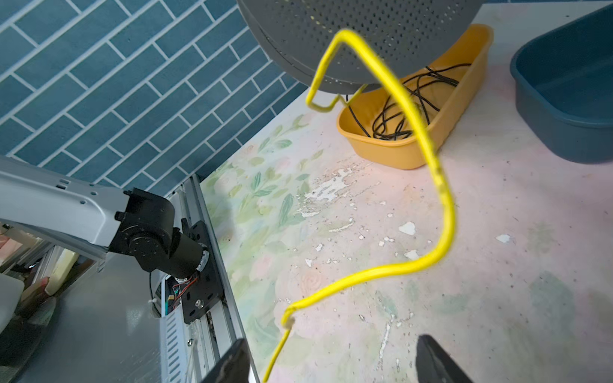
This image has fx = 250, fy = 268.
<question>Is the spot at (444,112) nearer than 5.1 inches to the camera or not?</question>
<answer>no</answer>
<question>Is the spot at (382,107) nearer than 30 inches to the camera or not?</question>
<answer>yes</answer>
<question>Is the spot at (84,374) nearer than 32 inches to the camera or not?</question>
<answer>yes</answer>
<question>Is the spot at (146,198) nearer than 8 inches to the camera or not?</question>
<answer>no</answer>
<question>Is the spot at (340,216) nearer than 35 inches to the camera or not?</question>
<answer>yes</answer>
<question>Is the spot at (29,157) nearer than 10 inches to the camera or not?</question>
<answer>no</answer>
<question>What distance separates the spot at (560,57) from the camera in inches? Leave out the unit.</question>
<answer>11.8</answer>
